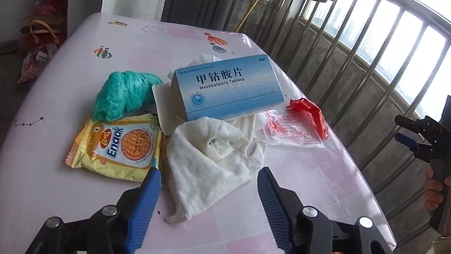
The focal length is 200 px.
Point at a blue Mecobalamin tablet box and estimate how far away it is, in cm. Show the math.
Pixel: (228, 86)
Opposite edges: (221, 60), (231, 118)
Size in the image = sqrt((231 - 221)^2 + (118 - 60)^2) = 59 px
Real size ≈ 7.4 cm
Depth = focal length * real size / size in the image = 200 * 7.4 / 59 = 25.1 cm
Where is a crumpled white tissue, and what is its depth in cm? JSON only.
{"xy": [213, 162], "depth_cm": 21.4}
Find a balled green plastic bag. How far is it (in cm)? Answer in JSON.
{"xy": [124, 94], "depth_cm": 21.4}
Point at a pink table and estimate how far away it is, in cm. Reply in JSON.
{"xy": [52, 198], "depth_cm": 14.1}
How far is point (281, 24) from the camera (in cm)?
138.2
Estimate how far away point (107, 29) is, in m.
0.43
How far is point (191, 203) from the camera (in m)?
0.19
